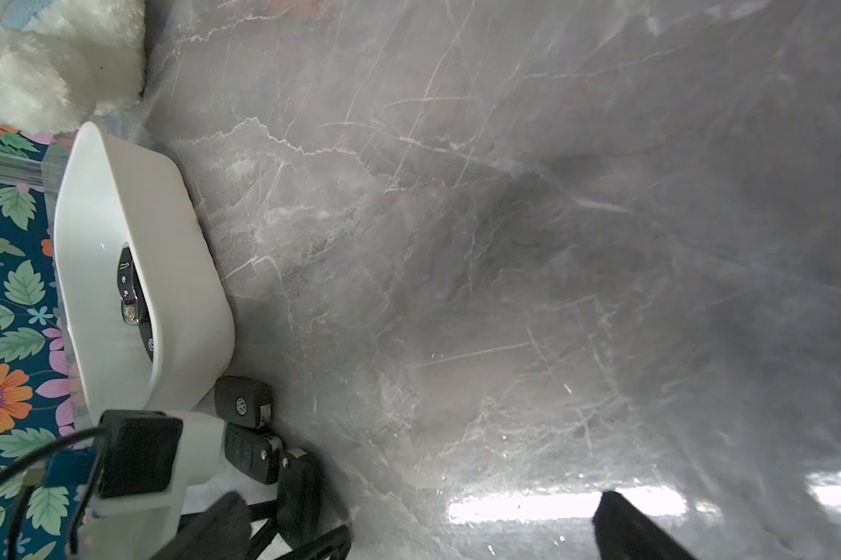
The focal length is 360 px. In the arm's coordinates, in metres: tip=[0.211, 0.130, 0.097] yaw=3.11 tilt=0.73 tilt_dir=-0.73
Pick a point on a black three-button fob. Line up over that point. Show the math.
Black three-button fob: at (252, 450)
Where the gripper would land: (519, 419)
Error right in the picture ~ -0.191 m
Error up in the picture ~ -0.051 m
Picture right, in the arm's axes = (cos(yaw), sin(yaw)) = (cos(3.11), sin(3.11)) = (-1.000, 0.032)
Picture up, in the arm's axes = (-sin(yaw), cos(yaw)) = (-0.032, -1.000)
Move = error right * picture right + error up * picture up = -0.191 * (-1.000, 0.032) + (-0.051) * (-0.032, -1.000) = (0.193, 0.045) m
New position = tip + move = (0.211, 0.130) + (0.193, 0.045) = (0.404, 0.175) m
Length of the move = sqrt(0.193**2 + 0.045**2) = 0.198 m
Lined up before moving (within 0.02 m)? 0.198 >= 0.02, so no
